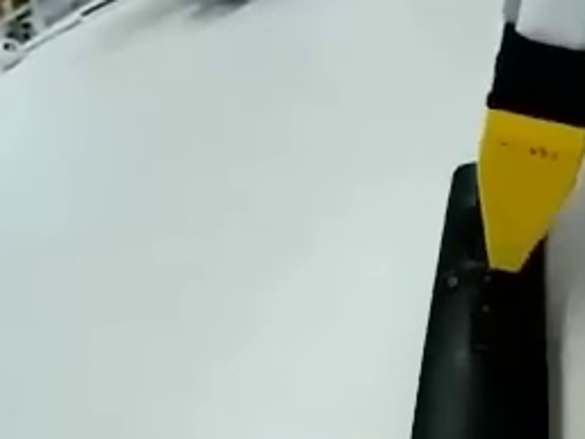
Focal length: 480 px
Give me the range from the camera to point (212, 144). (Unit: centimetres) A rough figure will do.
29 centimetres.
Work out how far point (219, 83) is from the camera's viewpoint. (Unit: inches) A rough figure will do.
14 inches.
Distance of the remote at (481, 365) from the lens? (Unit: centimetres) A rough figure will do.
12 centimetres.
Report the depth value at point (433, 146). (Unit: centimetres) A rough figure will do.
23 centimetres.
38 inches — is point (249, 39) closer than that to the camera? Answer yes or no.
Yes.
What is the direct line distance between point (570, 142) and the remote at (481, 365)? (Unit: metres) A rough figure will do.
0.06 metres.
